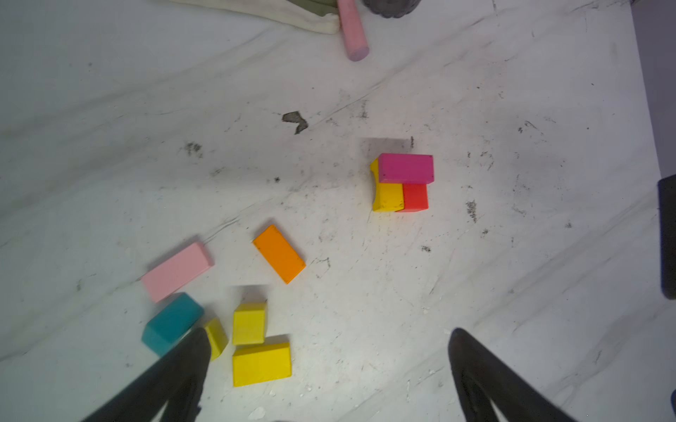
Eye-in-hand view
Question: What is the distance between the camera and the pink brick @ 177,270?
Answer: I'd estimate 24.2 cm.

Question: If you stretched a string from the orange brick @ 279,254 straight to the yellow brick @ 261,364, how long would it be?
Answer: Straight line: 10.6 cm.

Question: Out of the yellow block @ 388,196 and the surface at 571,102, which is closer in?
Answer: Going with the yellow block @ 388,196.

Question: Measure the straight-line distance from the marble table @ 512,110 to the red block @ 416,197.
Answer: Straight line: 22.0 cm.

